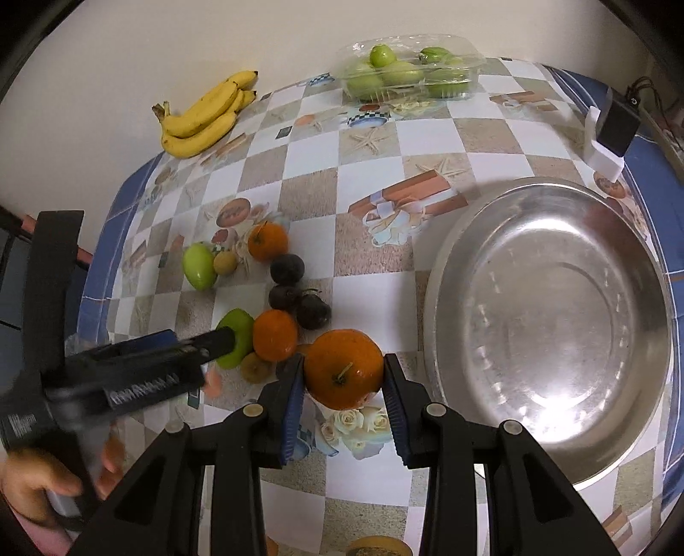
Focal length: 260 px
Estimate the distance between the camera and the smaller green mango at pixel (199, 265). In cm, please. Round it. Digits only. 23
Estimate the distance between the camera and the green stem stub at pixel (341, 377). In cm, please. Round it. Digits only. 10
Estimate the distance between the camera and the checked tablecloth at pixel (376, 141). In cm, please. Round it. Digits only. 24
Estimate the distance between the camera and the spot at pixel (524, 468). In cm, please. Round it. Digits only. 5
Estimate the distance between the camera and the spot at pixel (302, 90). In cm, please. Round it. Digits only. 33
